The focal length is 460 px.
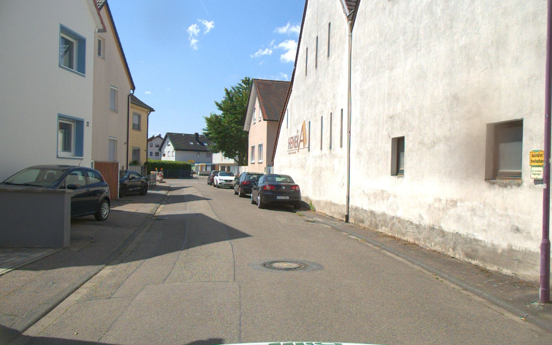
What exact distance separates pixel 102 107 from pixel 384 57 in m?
19.4

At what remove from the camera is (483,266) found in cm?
773

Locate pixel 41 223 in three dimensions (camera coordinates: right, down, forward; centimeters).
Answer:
(-443, 91, 881)

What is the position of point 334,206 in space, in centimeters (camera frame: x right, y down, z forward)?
(205, 114, 1617)

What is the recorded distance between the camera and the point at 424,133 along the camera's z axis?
10.0m

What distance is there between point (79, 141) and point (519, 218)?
1486 cm

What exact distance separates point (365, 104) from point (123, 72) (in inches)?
806

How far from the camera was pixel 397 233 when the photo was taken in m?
11.1

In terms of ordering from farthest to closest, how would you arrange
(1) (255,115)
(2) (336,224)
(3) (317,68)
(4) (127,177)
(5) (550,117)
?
(1) (255,115)
(4) (127,177)
(3) (317,68)
(2) (336,224)
(5) (550,117)

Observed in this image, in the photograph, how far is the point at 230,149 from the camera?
52.2 m

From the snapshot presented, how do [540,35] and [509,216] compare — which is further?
[509,216]

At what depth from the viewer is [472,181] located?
825 centimetres

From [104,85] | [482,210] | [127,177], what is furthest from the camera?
[104,85]

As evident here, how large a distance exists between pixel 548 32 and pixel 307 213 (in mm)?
11934

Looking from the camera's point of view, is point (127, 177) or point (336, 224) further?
point (127, 177)

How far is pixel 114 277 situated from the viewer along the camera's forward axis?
691cm

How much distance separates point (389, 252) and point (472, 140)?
2808 millimetres

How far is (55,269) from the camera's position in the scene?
7141 mm

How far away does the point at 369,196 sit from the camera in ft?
42.7

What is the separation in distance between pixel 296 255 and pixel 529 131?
13.9 ft

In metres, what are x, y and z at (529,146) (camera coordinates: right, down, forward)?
(3.76, -0.37, 6.86)

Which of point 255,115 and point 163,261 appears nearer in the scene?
point 163,261

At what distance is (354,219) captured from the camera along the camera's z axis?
14.2 m
